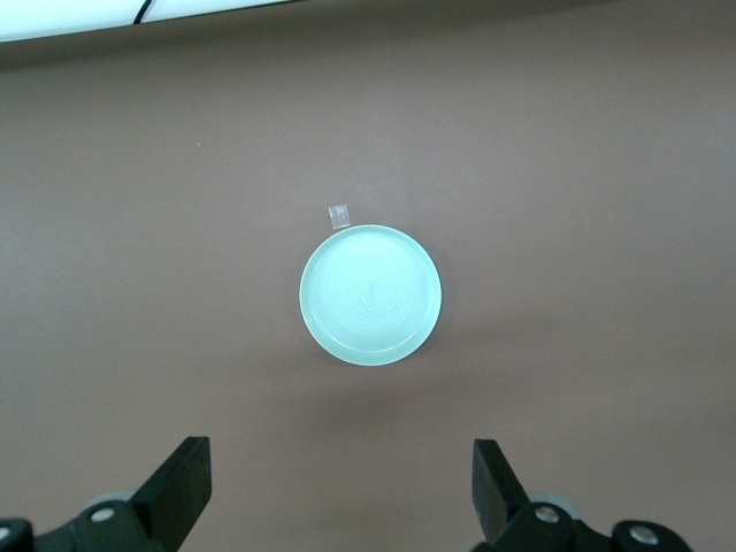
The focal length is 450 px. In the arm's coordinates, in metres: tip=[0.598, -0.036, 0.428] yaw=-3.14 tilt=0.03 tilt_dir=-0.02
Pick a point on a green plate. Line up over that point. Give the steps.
Green plate: at (369, 290)
Spot straight below the gripper: (375, 299)
Offset right in the image: about -0.007 m
Offset up in the image: about 0.012 m
Image right, in the arm's axes = (cos(yaw), sin(yaw)) = (cos(-3.14), sin(-3.14)) = (-1.000, -0.002)
Image up, in the arm's axes = (-sin(yaw), cos(yaw)) = (0.002, -1.000)
Move = offset right * image right + offset up * image up = -0.007 * (-1.000, -0.002) + 0.012 * (0.002, -1.000) = (0.007, -0.012) m
New position = tip + move = (0.598, -0.036) + (0.007, -0.012) = (0.605, -0.048) m
Distance to move = sqrt(0.007^2 + (-0.012)^2) = 0.014 m
Already lined up (within 0.02 m)? 0.014 < 0.02, so yes
